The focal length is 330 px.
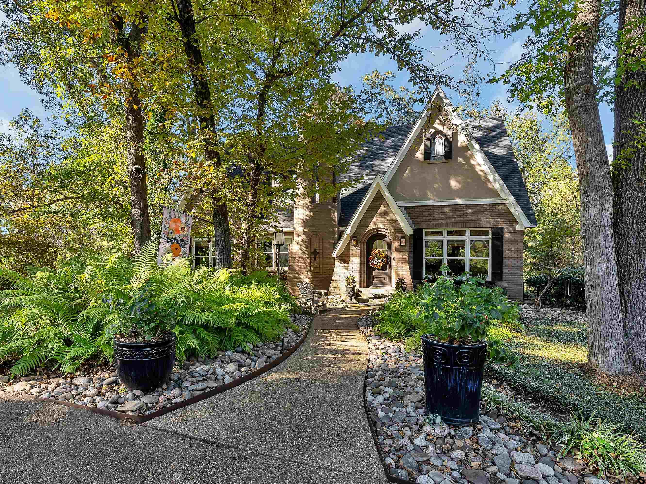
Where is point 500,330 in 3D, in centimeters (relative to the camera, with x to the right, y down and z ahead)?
(306, 154, 583)

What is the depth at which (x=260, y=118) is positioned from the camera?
8.59 metres

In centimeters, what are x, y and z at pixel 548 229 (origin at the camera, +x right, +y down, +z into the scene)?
(927, -51, 1395)

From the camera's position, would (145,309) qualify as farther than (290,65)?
No

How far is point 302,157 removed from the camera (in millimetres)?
8901

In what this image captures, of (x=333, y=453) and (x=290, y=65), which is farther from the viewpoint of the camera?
(x=290, y=65)

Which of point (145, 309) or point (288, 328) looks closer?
point (145, 309)

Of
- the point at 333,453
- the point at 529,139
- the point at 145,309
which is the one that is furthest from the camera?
the point at 529,139

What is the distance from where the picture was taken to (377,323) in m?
7.98

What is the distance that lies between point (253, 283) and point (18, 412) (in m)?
3.83

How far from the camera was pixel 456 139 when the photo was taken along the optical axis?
1298cm

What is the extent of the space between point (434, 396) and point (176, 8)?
9469mm

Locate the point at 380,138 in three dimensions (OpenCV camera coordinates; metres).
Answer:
(1.57, -2.85, 9.13)

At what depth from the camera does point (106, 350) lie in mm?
3940

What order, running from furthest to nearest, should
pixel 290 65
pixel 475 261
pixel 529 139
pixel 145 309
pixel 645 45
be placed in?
pixel 529 139 > pixel 475 261 > pixel 290 65 > pixel 645 45 > pixel 145 309

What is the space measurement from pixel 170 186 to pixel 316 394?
11263mm

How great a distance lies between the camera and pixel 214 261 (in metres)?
16.0

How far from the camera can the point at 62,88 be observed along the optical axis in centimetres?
791

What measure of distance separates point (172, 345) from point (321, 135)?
6.60m

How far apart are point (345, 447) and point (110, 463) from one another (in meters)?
1.81

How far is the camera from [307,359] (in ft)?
17.1

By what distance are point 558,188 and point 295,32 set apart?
82.0 feet

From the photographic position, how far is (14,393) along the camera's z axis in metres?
3.59
